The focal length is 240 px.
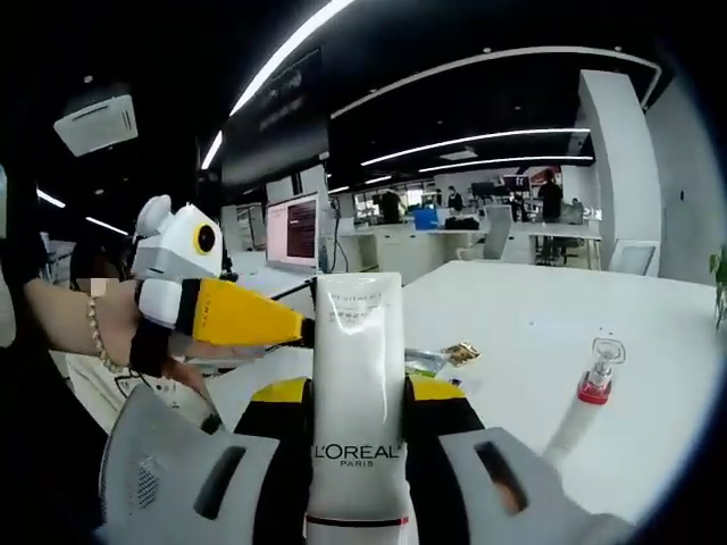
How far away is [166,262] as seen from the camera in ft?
0.424

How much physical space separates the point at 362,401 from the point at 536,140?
252.58 inches

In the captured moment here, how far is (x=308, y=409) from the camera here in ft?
0.308

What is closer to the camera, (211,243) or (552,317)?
(211,243)

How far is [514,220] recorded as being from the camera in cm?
282.7

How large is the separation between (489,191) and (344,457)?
5721 millimetres

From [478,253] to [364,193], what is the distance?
3.536 metres

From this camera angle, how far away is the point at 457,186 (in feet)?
16.749

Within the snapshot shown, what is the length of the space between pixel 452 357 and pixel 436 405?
39.7cm

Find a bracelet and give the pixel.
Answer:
(94,328)

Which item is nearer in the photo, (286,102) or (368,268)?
(286,102)

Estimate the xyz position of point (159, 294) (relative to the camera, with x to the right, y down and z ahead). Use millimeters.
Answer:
(-129, 14, 115)

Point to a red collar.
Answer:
[594, 393]

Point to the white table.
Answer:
[636, 318]

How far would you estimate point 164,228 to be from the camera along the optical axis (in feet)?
0.457

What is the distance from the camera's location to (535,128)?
3.112 metres

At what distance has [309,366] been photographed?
47.2 centimetres

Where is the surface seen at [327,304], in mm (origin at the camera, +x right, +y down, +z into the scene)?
(-15, 15, 113)

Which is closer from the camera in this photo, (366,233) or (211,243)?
(211,243)

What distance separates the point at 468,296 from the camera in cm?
70.9
